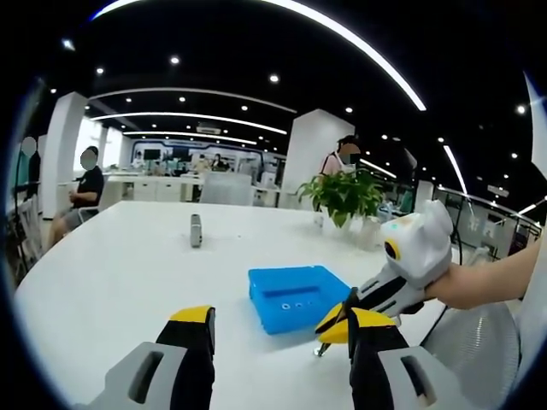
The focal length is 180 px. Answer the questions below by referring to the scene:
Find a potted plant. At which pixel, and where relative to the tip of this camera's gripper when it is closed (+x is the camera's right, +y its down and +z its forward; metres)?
(346, 195), offset (0.248, -0.166, 0.571)

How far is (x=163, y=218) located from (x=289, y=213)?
0.784m

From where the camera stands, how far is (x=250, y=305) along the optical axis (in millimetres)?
299

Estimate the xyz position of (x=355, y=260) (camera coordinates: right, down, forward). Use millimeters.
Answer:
(253, 133, 588)

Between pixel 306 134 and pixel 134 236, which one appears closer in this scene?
pixel 134 236

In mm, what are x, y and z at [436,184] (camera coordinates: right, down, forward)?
(3909, -953, 3318)

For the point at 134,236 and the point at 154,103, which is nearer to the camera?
the point at 134,236

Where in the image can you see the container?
(299, 297)

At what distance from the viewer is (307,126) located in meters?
3.228

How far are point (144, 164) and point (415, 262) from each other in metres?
5.963

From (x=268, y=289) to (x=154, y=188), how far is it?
2.553 metres

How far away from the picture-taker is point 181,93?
270.0cm

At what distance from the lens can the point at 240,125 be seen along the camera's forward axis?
4555mm

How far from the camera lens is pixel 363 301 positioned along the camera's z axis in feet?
0.626

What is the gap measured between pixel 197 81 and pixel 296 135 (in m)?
2.386

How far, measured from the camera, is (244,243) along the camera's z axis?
58.3 cm

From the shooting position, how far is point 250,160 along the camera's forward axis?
4846 millimetres

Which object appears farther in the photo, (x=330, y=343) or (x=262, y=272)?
(x=262, y=272)

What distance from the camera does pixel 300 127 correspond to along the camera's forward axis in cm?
343.7
